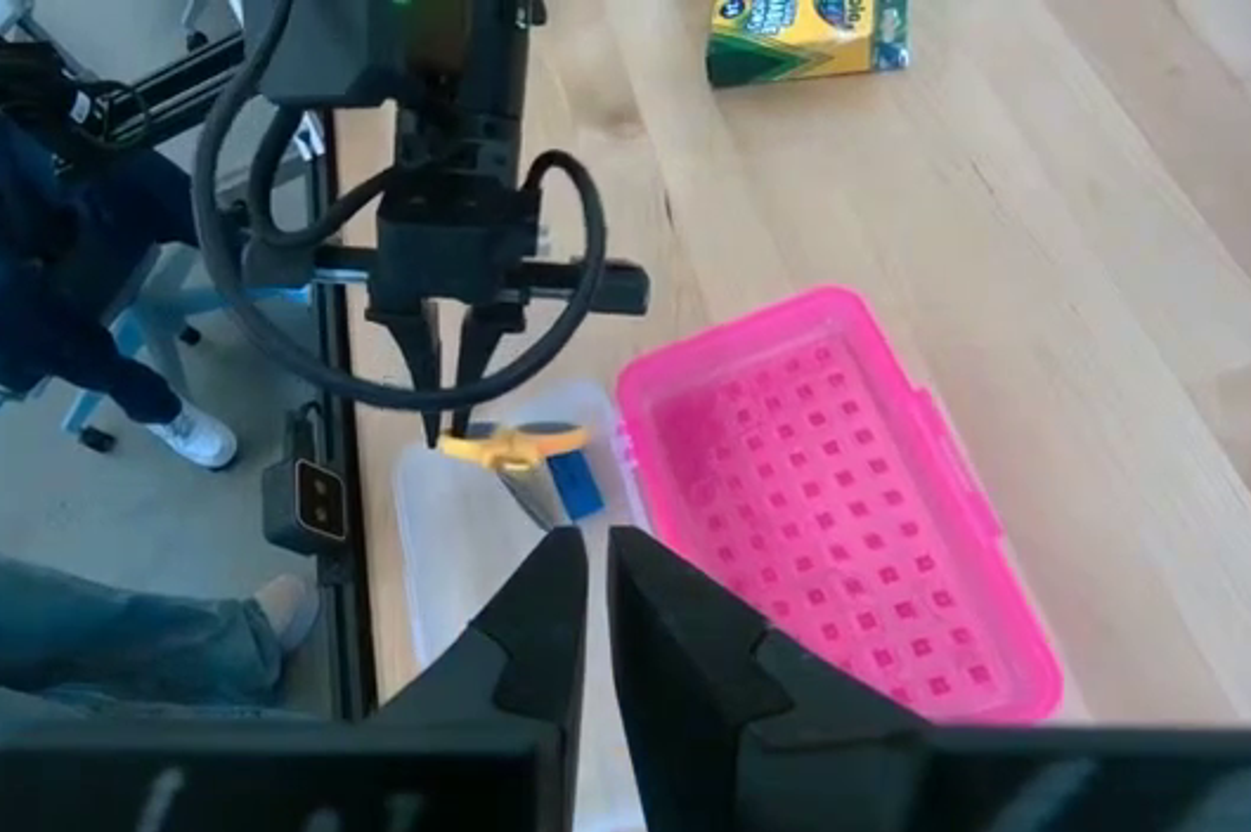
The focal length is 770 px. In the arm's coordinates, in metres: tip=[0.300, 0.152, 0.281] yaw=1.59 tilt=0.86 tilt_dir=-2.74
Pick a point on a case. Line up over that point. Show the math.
Case: at (452, 556)
Spot straight below the gripper: (801, 698)
Error right in the image ≈ -0.182 m
Error up in the image ≈ 0.083 m
Image right, in the arm's axes = (cos(yaw), sin(yaw)) = (cos(1.59), sin(1.59)) = (-0.019, 1.000)
Image up, in the arm's axes = (-sin(yaw), cos(yaw)) = (-1.000, -0.019)
Move = error right × image right + error up × image up = -0.182 × (-0.019, 1.000) + 0.083 × (-1.000, -0.019) = (-0.080, -0.184) m
Target = tip + move = (0.300, 0.152) + (-0.080, -0.184) = (0.220, -0.032) m
Length of the move = √((-0.080)² + (-0.184)²) = 0.201 m
Lined up already (within 0.02 m)? 0.201 ≥ 0.02, so no
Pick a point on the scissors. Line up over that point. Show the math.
Scissors: at (514, 445)
Spot straight below the gripper: (801, 698)
Error right in the image ≈ -0.113 m
Error up in the image ≈ 0.116 m
Image right, in the arm's axes = (cos(yaw), sin(yaw)) = (cos(1.59), sin(1.59)) = (-0.019, 1.000)
Image up, in the arm's axes = (-sin(yaw), cos(yaw)) = (-1.000, -0.019)
Move = error right × image right + error up × image up = -0.113 × (-0.019, 1.000) + 0.116 × (-1.000, -0.019) = (-0.114, -0.115) m
Target = tip + move = (0.300, 0.152) + (-0.114, -0.115) = (0.186, 0.037) m
Length of the move = √((-0.114)² + (-0.115)²) = 0.162 m
Lined up already (within 0.02 m)? 0.162 ≥ 0.02, so no
